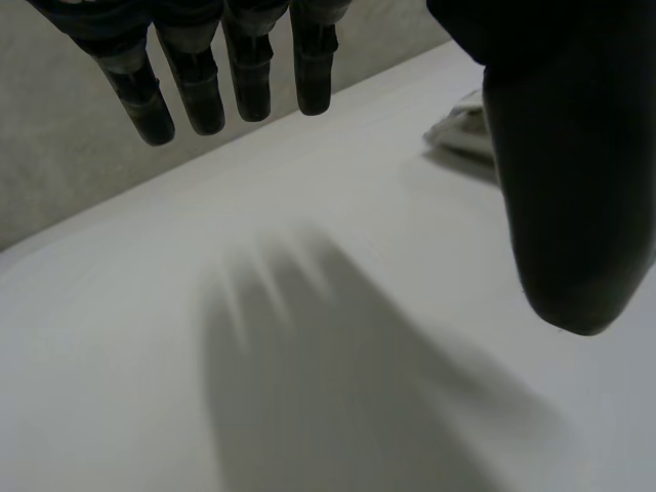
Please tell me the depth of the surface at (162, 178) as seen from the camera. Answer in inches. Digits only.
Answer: 23.1
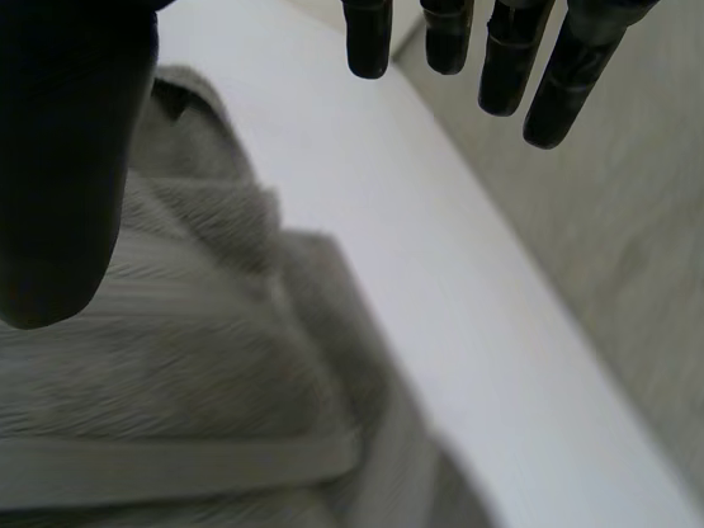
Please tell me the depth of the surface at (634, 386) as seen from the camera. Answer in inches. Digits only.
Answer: 23.4
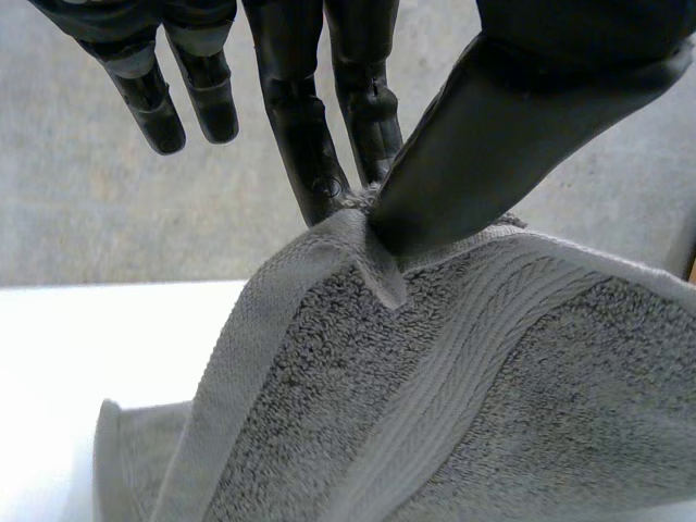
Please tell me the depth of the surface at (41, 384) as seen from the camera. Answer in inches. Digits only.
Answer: 12.1
